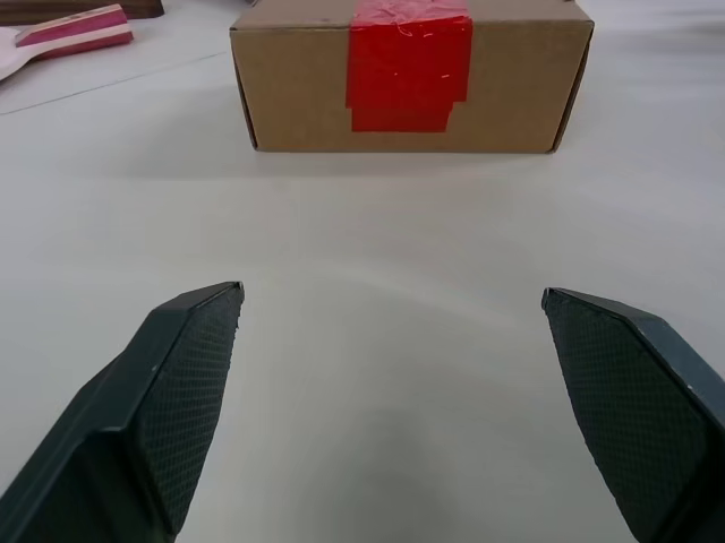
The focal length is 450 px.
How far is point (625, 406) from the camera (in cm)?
7.1
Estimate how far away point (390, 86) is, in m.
0.21
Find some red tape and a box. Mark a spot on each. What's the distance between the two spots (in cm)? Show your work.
Red tape: at (409, 61), depth: about 19.9 cm
Box: at (477, 76), depth: about 20.2 cm
Gap in the image plane: about 3.2 cm
Depth gap = 20.2 - 19.9 = 0.3 cm
Total distance = sqrt(gap in the image plane^2 + depth gap^2) = sqrt(3.2^2 + 0.3^2) = 3.2 cm
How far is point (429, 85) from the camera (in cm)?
20.6
